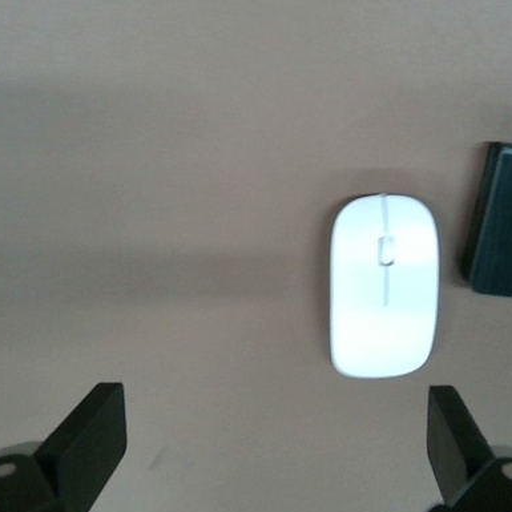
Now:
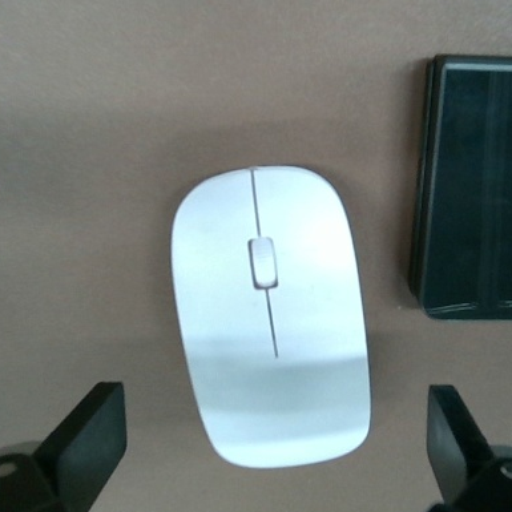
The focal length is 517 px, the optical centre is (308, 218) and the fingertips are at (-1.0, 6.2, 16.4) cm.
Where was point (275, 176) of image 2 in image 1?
[397, 201]
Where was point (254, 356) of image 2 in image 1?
[372, 302]
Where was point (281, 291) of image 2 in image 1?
[394, 268]
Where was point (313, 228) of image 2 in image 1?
[416, 234]
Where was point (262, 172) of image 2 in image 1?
[390, 198]
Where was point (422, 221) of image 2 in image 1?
[476, 236]
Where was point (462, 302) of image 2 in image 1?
[492, 284]
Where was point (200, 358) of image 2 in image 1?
[340, 298]
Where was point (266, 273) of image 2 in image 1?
[387, 257]
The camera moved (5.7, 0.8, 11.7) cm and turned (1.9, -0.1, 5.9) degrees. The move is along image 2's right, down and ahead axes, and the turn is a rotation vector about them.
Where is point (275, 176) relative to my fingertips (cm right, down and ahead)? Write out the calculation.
In image 1: (397, 201)
Lens distortion: small
Corrected for the turn = (397, 201) rotated by (-1.9, 0.1, -5.9) degrees = (397, 209)
Shift in x = 397 − 275 = 122 px
Pixels from centre = 397 − 308 = 89 px
Depth = (focal length × move right − pixels from centre × move ahead) / shift = (517 × 5.7 − 89 × 11.7) / 122 = (2946.9 − 1041.3) / 122 = 1905.6 / 122 = 15.6 cm
Right of the camera = (x − centre x) × depth / focal length = (275 − 308) × 15.6 / 517 = -1.0 cm
Down from the camera = (y − centre y) × depth / focal length = (176 − 218) × 15.6 / 517 = -1.3 cm
Offset = (right, down, depth) − fingertips = (-1.0, -1.3, 15.6) − (-1.0, 6.2, 16.4) = (0.0, -7.5, -0.8) cm
Between the fingers? no
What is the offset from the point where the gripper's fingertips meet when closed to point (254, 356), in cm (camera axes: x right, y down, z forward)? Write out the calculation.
In image 1: (372, 302)
Lens distortion: small
Corrected for the turn = (372, 302) rotated by (-1.9, 0.1, -5.9) degrees = (383, 313)
Shift in x = 383 − 254 = 129 px
Pixels from centre = 383 − 308 = 75 px
Depth = (focal length × move right − pixels from centre × move ahead) / shift = (517 × 5.7 − 75 × 11.7) / 129 = (2946.9 − 877.5) / 129 = 2069.4 / 129 = 16.0 cm
Right of the camera = (x − centre x) × depth / focal length = (254 − 308) × 16.0 / 517 = -1.7 cm
Down from the camera = (y − centre y) × depth / focal length = (356 − 218) × 16.0 / 517 = 4.3 cm
Offset = (right, down, depth) − fingertips = (-1.7, 4.3, 16.0) − (-1.0, 6.2, 16.4) = (-0.7, -1.9, -0.4) cm
Between the fingers? no
